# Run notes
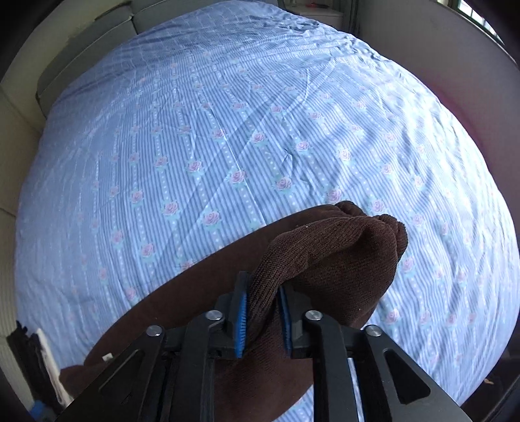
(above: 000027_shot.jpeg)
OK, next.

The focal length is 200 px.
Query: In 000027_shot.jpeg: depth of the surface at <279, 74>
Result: approximately 35 cm
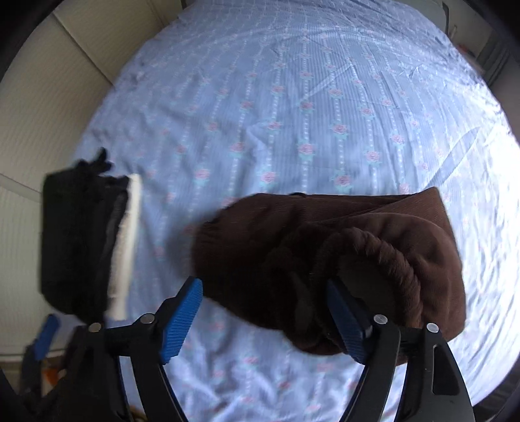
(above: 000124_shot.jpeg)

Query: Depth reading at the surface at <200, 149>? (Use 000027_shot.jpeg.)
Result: approximately 29 cm
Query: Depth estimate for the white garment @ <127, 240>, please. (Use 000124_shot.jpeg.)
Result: approximately 27 cm
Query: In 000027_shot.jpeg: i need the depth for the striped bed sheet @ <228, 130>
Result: approximately 30 cm
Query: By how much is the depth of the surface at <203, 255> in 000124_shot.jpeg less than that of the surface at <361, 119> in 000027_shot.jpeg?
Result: 9 cm
